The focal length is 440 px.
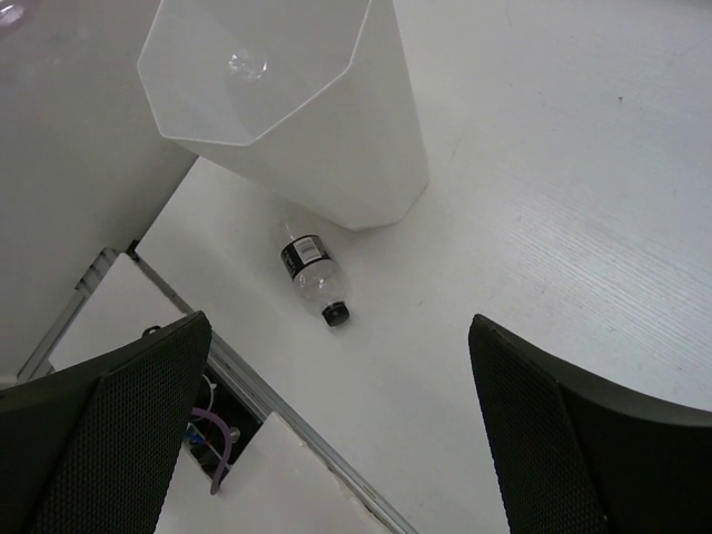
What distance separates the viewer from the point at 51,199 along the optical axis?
0.632 metres

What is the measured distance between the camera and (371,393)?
0.523 meters

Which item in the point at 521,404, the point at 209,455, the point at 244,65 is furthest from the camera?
the point at 209,455

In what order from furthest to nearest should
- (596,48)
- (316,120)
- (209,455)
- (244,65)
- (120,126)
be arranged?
(120,126) > (209,455) > (596,48) > (244,65) > (316,120)

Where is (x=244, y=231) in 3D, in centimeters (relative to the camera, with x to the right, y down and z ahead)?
(-16.7, -6.2, 64.9)

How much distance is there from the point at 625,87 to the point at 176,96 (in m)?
0.482

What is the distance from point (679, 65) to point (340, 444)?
57.6 cm

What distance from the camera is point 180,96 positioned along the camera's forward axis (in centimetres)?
38.1

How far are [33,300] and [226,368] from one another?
0.371 metres

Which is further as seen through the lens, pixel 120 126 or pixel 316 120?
pixel 120 126

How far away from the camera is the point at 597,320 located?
0.452m

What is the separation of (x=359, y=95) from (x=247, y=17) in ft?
0.639

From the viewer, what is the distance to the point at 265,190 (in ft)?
2.140

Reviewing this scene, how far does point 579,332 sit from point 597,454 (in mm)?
435

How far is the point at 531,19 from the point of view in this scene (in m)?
0.554

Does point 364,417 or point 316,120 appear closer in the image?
point 316,120

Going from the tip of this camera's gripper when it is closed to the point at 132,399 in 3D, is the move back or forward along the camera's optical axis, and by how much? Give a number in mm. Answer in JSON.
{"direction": "back", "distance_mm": 49}

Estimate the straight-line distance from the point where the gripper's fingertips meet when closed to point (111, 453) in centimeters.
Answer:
7.7

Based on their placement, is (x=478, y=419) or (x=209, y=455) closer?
(x=478, y=419)

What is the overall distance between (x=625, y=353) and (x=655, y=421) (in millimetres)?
443

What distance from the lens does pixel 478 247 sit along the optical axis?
51.6cm

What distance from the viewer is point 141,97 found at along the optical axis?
25.34 inches

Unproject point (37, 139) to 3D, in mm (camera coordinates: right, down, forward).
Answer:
(-424, -178, 572)

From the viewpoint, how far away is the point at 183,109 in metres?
0.374

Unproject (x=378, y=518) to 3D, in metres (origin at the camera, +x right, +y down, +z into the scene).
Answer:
(0.025, 0.275, 0.486)

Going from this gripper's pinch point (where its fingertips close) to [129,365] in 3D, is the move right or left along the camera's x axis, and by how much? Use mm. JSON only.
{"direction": "left", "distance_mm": 45}

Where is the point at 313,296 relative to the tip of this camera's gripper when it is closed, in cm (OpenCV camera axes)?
(-4.6, 1.1, 37.6)
